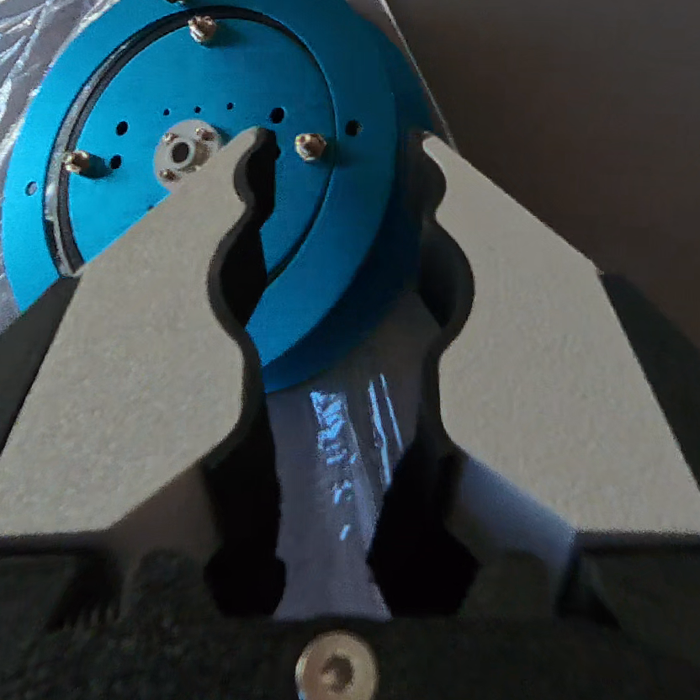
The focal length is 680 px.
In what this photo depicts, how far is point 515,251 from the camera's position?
98 millimetres

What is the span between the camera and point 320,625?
0.06 metres

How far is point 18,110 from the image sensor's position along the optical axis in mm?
230

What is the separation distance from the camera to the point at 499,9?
0.17 meters

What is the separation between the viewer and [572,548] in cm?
6.8

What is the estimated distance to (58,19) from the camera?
22.7 cm

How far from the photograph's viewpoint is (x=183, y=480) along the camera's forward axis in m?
0.07

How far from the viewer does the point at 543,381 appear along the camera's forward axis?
81 millimetres

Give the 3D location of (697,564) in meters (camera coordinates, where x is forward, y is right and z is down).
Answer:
(0.066, 0.031, 0.018)

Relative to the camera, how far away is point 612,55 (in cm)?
15.5
